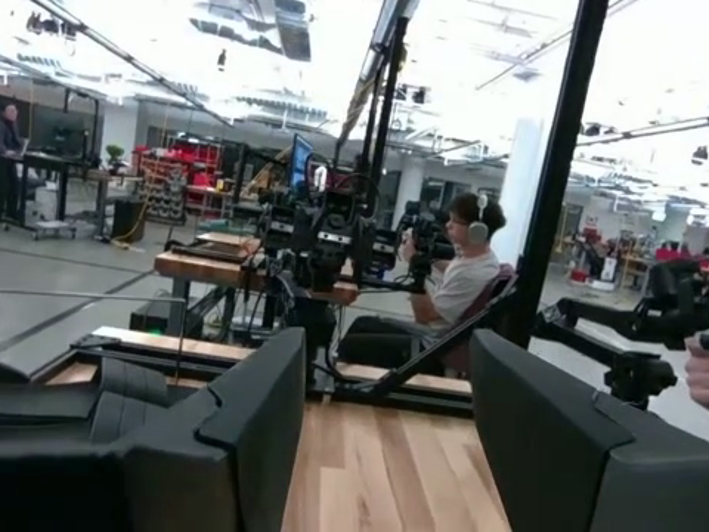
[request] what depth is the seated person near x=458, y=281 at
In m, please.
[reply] 2.178
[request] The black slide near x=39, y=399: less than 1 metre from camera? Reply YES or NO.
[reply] YES
